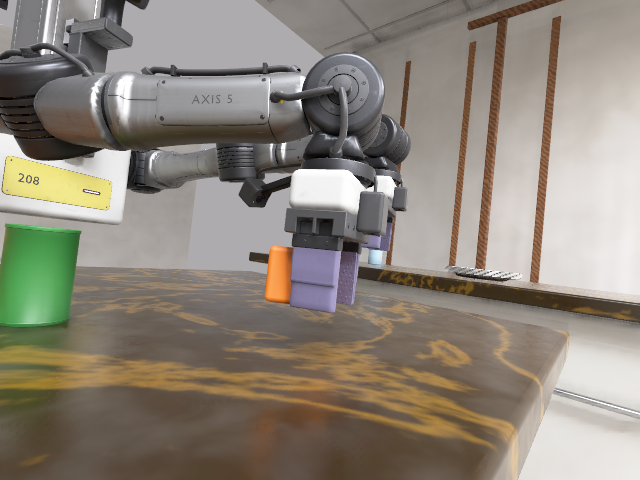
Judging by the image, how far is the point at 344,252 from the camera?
13.23 inches

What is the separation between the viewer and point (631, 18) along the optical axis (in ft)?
7.506

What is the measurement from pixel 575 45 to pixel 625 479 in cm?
281.6

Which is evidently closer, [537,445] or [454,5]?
[537,445]

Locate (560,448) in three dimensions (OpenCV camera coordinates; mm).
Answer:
(699, 606, 978)

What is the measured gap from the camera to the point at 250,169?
27.61 inches

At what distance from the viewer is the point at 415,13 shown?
3.105 m

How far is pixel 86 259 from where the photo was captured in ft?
15.961

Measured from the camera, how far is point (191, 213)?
6.060 metres

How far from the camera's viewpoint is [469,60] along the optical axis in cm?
268.5

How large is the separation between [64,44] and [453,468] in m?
0.949

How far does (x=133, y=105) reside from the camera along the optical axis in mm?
312

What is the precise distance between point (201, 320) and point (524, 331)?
500mm

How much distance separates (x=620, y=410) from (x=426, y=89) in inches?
117.98

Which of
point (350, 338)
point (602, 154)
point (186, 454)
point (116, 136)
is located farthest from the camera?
point (602, 154)

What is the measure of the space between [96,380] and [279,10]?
384.0cm

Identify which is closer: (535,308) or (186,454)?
(186,454)

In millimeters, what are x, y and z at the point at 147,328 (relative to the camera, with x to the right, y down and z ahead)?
(-172, 88, 336)

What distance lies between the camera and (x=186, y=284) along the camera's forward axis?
67.4 cm

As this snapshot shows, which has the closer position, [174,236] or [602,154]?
[602,154]

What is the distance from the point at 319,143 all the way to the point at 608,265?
108.55 inches

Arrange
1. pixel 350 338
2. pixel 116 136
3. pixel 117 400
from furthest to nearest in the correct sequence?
1. pixel 350 338
2. pixel 116 136
3. pixel 117 400

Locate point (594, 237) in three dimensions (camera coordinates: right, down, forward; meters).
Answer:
(1.880, -0.017, 2.305)
